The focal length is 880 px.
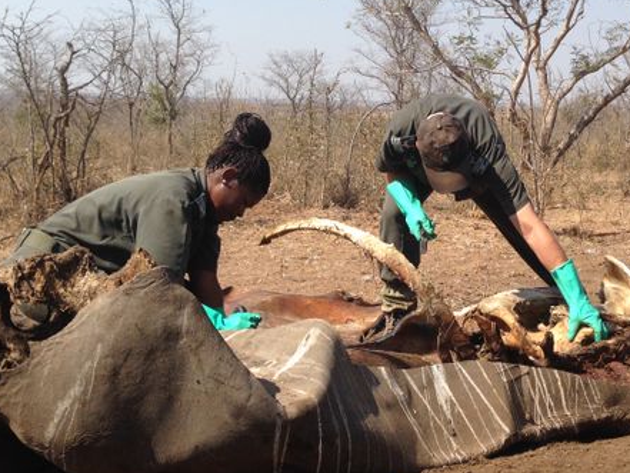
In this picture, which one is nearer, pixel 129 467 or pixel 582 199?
pixel 129 467

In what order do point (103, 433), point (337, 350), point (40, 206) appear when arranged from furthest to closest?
point (40, 206), point (337, 350), point (103, 433)

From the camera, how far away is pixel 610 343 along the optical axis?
142 inches

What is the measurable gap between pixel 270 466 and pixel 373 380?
503 mm

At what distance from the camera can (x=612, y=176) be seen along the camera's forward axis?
16773 millimetres

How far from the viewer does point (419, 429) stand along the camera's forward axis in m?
2.94

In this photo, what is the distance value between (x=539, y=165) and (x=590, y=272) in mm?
2923

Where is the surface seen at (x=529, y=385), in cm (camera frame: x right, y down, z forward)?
(77, 54, 313)

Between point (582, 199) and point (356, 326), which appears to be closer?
point (356, 326)

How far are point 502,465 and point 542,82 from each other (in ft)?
27.5

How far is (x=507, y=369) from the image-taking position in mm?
3124

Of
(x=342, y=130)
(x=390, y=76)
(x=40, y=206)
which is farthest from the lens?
(x=390, y=76)

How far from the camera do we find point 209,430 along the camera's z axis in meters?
2.45

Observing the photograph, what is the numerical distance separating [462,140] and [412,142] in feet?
1.41

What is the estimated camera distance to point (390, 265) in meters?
3.24

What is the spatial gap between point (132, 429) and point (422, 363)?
1412 millimetres

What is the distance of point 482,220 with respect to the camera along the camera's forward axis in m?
10.3

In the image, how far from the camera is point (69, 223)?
3.71 meters

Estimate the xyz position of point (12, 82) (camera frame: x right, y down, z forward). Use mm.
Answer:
(-4246, -2174, 12788)

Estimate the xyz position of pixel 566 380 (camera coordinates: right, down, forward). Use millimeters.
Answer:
(920, 529, 3169)

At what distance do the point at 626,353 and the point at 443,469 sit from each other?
118cm

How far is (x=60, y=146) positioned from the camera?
32.5ft
